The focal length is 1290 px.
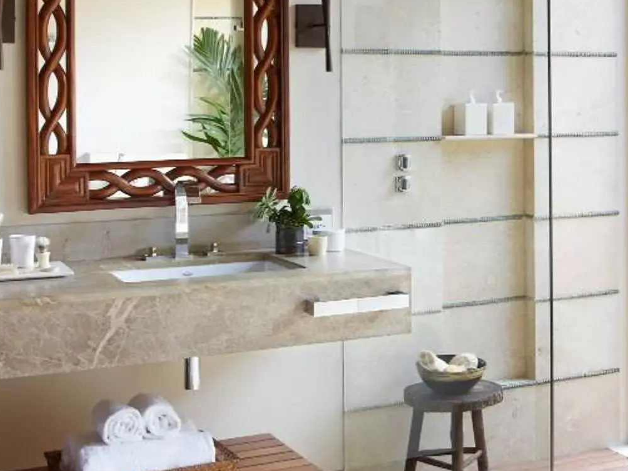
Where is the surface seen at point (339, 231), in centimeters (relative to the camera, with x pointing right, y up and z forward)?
(8, 1, 399)

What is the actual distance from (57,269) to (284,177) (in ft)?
2.77

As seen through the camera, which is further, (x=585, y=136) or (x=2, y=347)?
(x=585, y=136)

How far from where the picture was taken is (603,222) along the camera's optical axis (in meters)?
4.70

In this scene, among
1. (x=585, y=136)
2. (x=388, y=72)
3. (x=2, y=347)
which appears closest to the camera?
(x=2, y=347)

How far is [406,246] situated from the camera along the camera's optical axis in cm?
381

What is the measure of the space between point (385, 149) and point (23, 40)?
110cm

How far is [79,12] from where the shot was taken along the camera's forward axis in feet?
12.5

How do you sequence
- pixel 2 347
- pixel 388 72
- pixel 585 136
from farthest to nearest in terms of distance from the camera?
pixel 585 136, pixel 388 72, pixel 2 347

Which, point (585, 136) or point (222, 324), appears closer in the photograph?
point (222, 324)

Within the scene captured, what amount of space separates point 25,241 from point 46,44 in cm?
60

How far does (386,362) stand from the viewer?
3873mm

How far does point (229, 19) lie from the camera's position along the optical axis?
3.99 meters

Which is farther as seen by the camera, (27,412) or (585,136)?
(585,136)

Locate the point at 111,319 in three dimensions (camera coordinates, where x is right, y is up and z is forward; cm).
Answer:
(-51, -21, 327)

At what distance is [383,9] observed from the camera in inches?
151

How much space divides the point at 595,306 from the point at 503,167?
1.36m

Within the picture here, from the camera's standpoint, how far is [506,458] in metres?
3.52

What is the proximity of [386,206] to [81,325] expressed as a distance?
108cm

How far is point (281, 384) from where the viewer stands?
13.8ft

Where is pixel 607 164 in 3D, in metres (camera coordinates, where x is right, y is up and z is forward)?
(1.08, 0.26, 4.70)

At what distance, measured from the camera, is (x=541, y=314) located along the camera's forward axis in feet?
11.5

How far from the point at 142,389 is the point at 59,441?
0.29 meters
